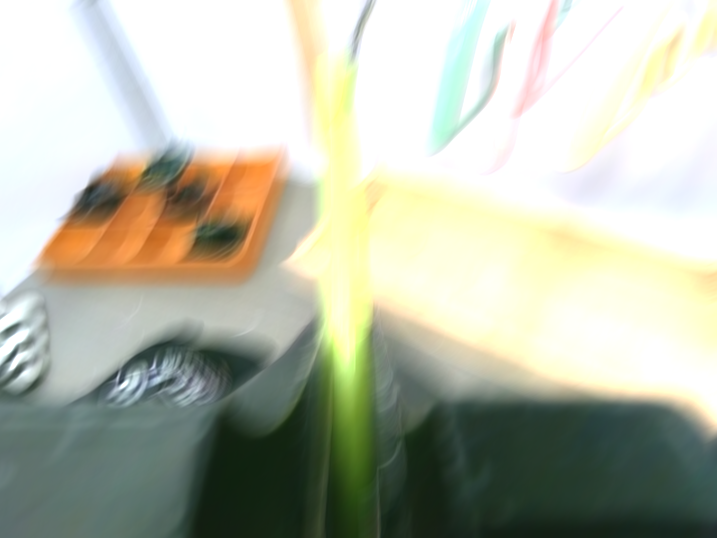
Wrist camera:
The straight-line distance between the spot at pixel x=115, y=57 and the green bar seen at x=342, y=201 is 89.5 centimetres.
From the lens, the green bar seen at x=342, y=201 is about 14.2 centimetres away.
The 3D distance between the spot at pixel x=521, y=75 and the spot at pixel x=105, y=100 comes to 89.6 centimetres.
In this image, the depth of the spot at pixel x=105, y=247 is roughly 70.5 centimetres.
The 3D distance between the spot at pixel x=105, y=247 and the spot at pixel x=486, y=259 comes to 59.5 centimetres.
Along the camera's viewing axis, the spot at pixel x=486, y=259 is 62.6 centimetres out.
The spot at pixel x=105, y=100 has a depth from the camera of 84.0 centimetres.
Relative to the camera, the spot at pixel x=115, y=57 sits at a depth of 81.9 centimetres.
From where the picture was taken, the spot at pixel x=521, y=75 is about 17.5 centimetres away.
